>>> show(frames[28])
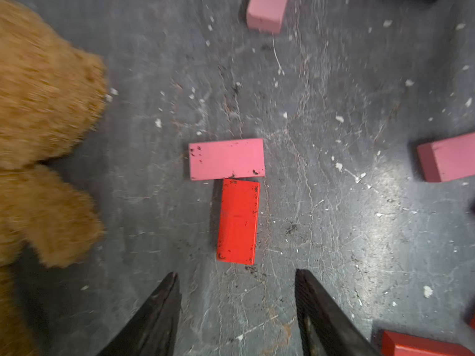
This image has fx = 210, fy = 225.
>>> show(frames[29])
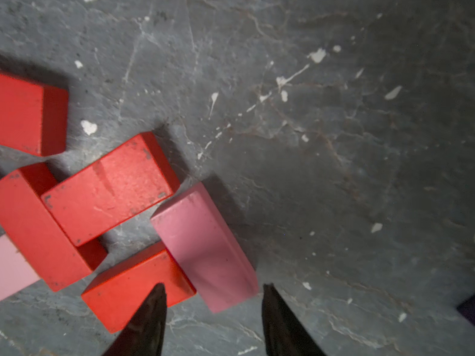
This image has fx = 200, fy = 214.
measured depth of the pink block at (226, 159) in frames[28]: 16 cm.
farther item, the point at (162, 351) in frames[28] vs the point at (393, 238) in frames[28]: The point at (393, 238) in frames[28].
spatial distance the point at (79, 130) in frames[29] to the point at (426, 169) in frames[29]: 17 cm.
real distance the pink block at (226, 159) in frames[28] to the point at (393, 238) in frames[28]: 14 cm.
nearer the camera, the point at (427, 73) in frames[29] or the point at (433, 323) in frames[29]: The point at (427, 73) in frames[29].
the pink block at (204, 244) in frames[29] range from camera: 10 cm.
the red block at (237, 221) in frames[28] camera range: 16 cm.
